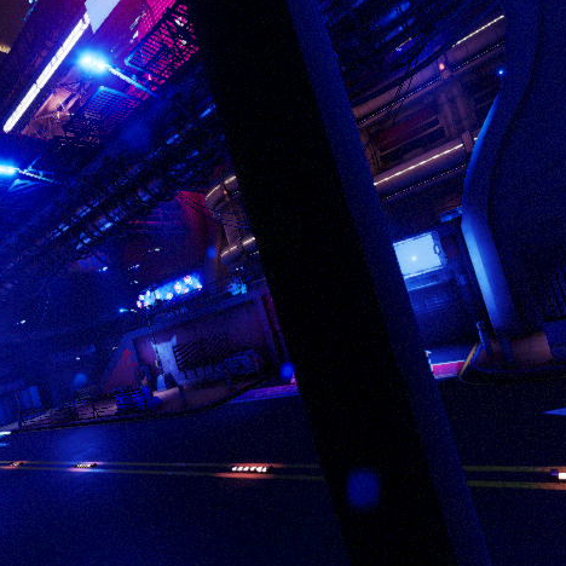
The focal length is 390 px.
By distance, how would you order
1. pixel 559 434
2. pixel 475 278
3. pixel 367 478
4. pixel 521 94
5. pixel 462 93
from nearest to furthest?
pixel 367 478, pixel 559 434, pixel 521 94, pixel 475 278, pixel 462 93

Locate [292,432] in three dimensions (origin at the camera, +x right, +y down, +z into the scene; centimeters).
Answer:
(20, 417, 1061)

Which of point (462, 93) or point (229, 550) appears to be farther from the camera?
point (462, 93)

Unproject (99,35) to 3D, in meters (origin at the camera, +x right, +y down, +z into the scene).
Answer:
(-21.44, -28.56, 44.49)

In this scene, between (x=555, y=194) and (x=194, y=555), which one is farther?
(x=555, y=194)

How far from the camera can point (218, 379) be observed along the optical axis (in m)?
23.4

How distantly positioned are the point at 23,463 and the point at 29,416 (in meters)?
21.3

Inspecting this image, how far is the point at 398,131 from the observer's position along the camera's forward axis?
23538mm

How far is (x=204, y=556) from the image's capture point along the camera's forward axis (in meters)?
5.70

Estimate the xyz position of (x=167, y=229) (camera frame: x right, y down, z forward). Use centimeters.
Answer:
(-1229, -556, 3990)

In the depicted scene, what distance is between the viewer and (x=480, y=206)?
1425 cm

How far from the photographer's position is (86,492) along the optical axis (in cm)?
987

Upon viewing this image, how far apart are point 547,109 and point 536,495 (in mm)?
12460

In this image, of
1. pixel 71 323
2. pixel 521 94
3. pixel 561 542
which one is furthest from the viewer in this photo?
pixel 71 323

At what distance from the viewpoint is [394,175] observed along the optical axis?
74.2ft

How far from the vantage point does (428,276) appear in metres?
17.4

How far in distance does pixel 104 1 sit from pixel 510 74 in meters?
47.0

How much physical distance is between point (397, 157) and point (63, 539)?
76.7 ft

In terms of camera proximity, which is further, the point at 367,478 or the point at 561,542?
the point at 561,542

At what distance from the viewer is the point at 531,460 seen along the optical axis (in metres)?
6.37

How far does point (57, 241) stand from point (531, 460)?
24991 mm

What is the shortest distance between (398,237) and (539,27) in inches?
461

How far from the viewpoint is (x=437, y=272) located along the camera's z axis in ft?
56.3
